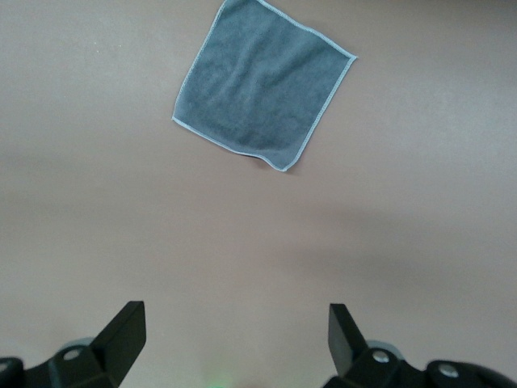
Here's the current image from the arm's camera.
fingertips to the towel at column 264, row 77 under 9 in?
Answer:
No
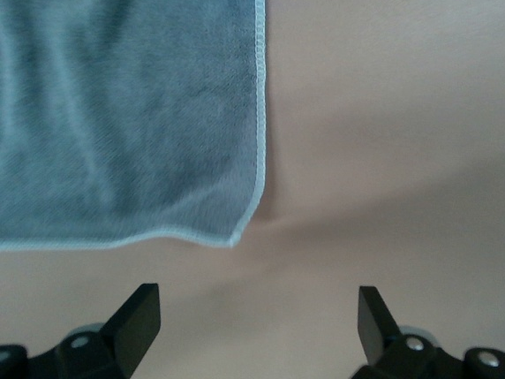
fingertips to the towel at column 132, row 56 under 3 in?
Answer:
No
